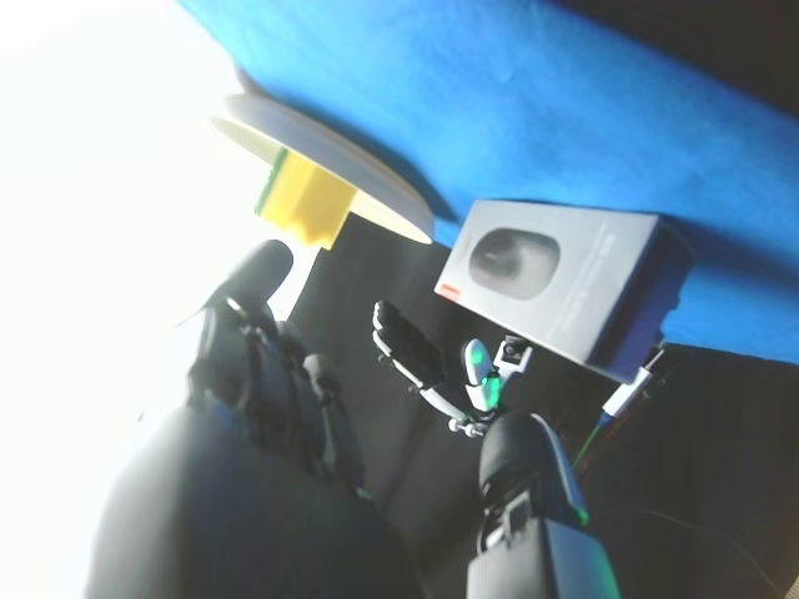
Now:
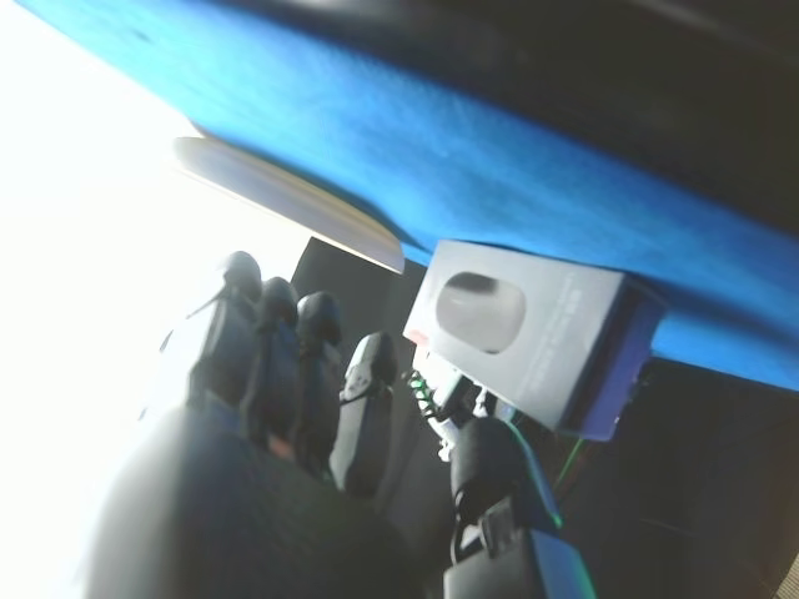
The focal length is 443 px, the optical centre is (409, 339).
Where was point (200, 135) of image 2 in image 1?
[246, 91]
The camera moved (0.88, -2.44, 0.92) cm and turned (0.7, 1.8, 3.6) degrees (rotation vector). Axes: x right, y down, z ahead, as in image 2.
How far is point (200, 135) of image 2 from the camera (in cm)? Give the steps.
In image 1: (246, 91)
Lens distortion: too large to triangulate
Depth by eye ≈ 26.4 cm
